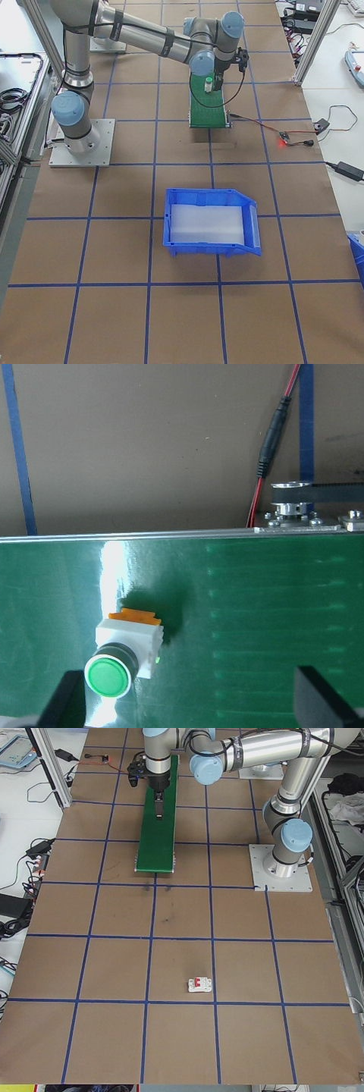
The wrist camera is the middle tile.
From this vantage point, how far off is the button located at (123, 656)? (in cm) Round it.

21 centimeters.

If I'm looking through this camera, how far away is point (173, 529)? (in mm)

300 millimeters.

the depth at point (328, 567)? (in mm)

217 millimeters.

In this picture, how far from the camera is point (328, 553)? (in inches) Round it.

8 inches.

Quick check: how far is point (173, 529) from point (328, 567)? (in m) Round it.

0.13 meters.

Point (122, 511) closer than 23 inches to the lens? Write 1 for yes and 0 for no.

1

